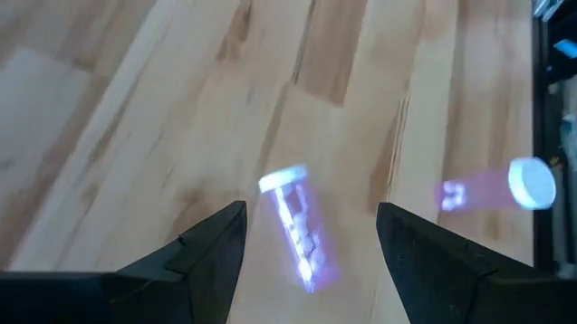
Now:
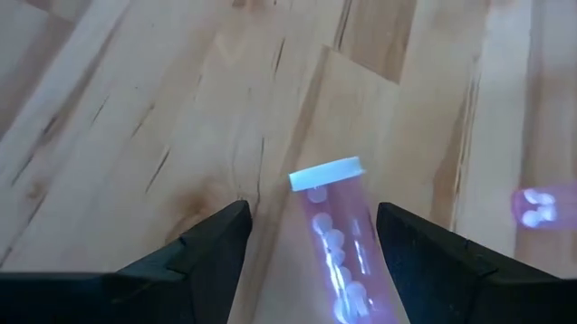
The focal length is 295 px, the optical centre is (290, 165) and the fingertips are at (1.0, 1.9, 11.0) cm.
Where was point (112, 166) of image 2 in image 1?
[138, 174]
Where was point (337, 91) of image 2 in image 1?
[294, 115]
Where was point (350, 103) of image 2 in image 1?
[304, 123]
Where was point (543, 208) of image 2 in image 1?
[455, 196]
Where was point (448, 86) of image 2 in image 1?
[383, 104]
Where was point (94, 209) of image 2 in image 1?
[127, 203]
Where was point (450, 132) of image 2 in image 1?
[384, 139]
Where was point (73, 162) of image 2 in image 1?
[113, 172]
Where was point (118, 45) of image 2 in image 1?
[138, 93]
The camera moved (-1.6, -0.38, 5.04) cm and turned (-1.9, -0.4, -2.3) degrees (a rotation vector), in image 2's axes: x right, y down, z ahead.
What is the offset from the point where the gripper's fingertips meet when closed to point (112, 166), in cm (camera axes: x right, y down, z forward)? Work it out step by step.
Match in image 1: (138, 174)
Lens distortion: small
With the camera's turn undone = (138, 174) rotated by (1.9, 0.4, 2.3) degrees = (141, 158)
Disparity in x = 141 − 112 = 29 px
Pixels from centre = 141 − 290 = -149 px
Depth = (focal length × move right − pixels from centre × move ahead) ÷ disparity = (295 × (-1.6) − (-149) × 5.04) ÷ 29 = (-472 − (-750.96)) ÷ 29 = 278.96 ÷ 29 = 9.6 cm
Right of the camera = (x − centre x) × depth ÷ focal length = (112 − 290) × 9.6 ÷ 295 = -5.8 cm
Down from the camera = (y − centre y) × depth ÷ focal length = (166 − 165) × 9.6 ÷ 295 = 0.0 cm
Offset = (right, down, depth) − fingertips = (-5.8, 0.0, 9.6) − (1.0, 1.9, 11.0) = (-6.8, -1.9, -1.4) cm
Is that point where the fingertips would close? no
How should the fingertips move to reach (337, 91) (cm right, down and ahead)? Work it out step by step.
Match in image 1: (294, 115)
Lens distortion: small
With the camera's turn undone = (294, 115) rotated by (1.9, 0.4, 2.3) degrees = (298, 105)
Disparity in x = 298 − 337 = -39 px
Pixels from centre = 298 − 290 = 8 px
Depth = (focal length × move right − pixels from centre × move ahead) ÷ disparity = (295 × (-1.6) − 8 × 5.04) ÷ (-39) = (-472 − 40.32) ÷ (-39) = -512.32 ÷ (-39) = 13.1 cm
Right of the camera = (x − centre x) × depth ÷ focal length = (337 − 290) × 13.1 ÷ 295 = 2.1 cm
Down from the camera = (y − centre y) × depth ÷ focal length = (91 − 165) × 13.1 ÷ 295 = -3.3 cm
Offset = (right, down, depth) − fingertips = (2.1, -3.3, 13.1) − (1.0, 1.9, 11.0) = (1.1, -5.2, 2.1) cm
Is that point where the fingertips would close? no
